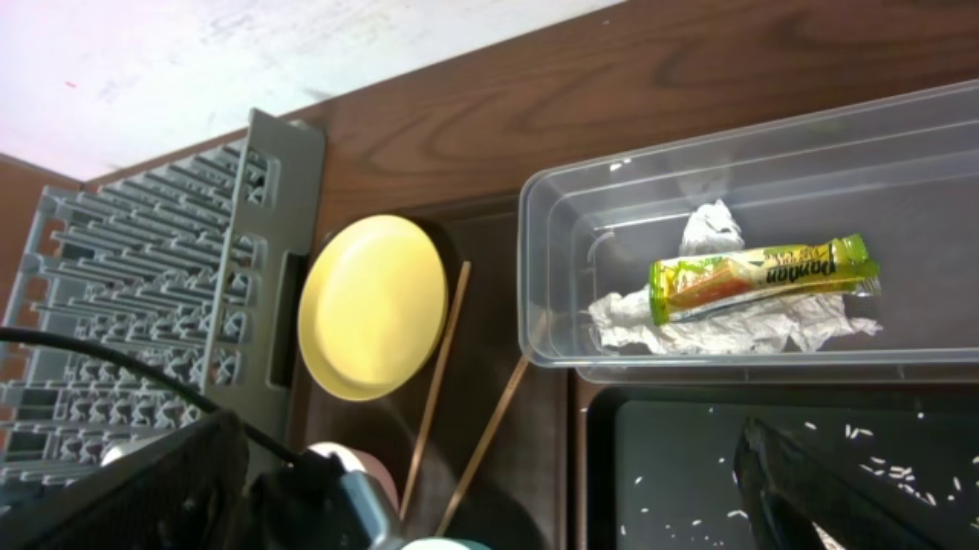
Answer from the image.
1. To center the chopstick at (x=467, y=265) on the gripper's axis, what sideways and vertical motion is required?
left 20 mm; down 117 mm
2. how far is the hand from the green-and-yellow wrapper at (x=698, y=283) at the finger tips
about 284 mm
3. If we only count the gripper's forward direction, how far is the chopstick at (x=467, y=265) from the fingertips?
about 359 mm
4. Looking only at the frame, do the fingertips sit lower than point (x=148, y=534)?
no
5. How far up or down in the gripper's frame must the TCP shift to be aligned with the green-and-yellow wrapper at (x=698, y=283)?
down 76 mm
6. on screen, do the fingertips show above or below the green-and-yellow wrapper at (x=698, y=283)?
below
